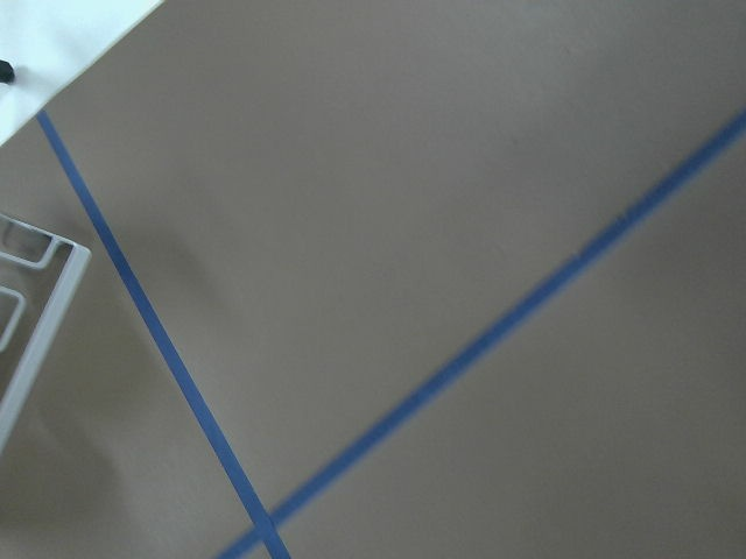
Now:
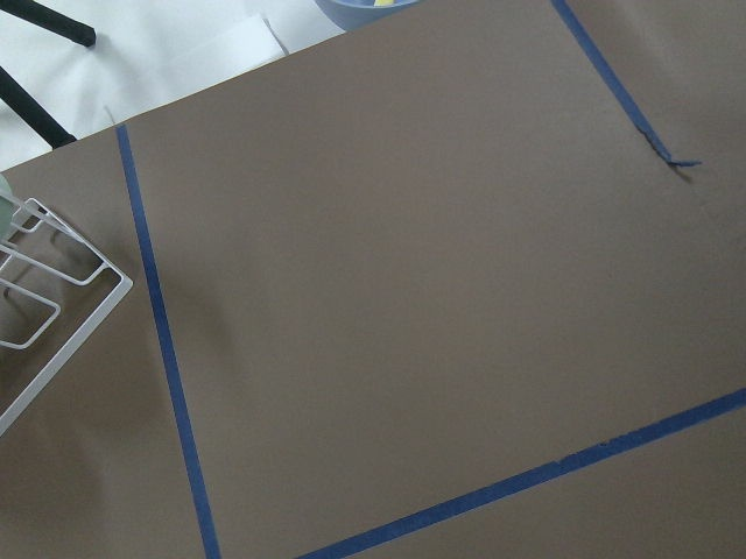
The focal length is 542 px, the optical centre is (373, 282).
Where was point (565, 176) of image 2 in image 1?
out of view
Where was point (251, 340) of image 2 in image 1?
[222, 259]
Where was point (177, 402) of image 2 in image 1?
[165, 348]
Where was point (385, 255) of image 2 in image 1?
[334, 124]
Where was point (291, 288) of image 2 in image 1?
[249, 193]
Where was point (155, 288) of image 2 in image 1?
[113, 247]
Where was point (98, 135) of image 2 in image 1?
[22, 130]
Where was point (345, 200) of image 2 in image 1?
[278, 89]
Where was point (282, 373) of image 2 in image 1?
[264, 278]
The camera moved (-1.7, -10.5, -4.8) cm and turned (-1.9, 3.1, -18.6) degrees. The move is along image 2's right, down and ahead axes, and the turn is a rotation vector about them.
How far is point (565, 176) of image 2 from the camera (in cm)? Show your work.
In image 1: out of view, so can't triangulate
Depth by eye ~ 40.8 cm
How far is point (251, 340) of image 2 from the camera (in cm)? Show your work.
In image 1: (222, 259)
Lens distortion: small
Corrected for the turn = (222, 259) rotated by (1.9, -3.1, 18.6) degrees = (208, 188)
Shift in y = 188 - 340 = -152 px
Pixels from centre = 188 - 282 = -94 px
Depth = (focal length * move down - pixels from centre * move ahead) / shift = (542 * (-10.5) - (-94) * (-4.8)) / (-152) = (-5691 - 451.2) / (-152) = -6142.2 / (-152) = 40.4 cm
